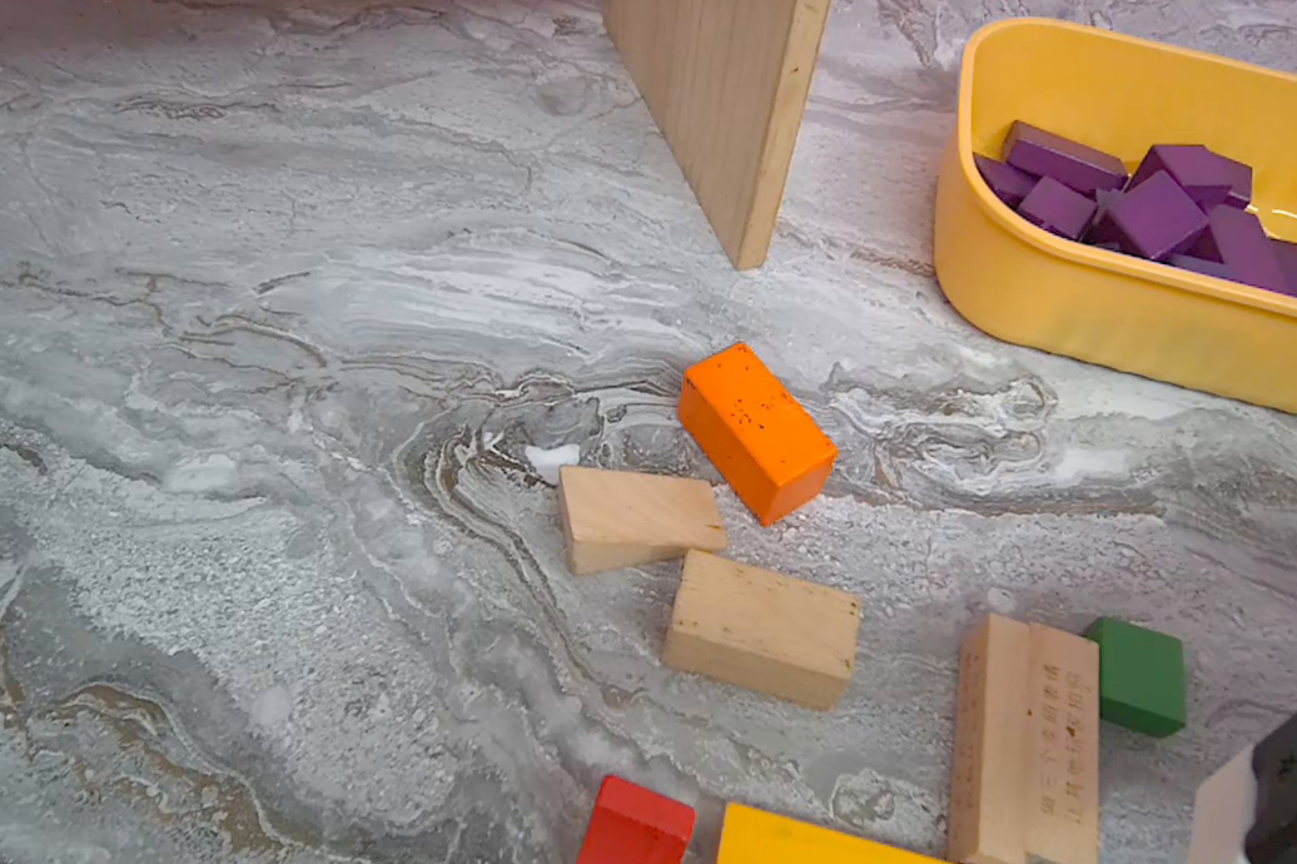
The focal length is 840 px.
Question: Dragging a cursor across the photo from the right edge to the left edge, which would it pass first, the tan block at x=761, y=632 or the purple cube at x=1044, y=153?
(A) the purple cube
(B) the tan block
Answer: A

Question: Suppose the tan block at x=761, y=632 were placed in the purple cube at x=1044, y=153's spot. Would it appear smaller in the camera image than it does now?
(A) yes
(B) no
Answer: A

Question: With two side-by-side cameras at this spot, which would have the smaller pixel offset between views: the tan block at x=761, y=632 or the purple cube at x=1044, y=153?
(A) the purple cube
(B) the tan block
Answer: A

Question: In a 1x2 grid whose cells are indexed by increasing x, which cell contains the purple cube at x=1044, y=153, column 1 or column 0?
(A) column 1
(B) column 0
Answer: A

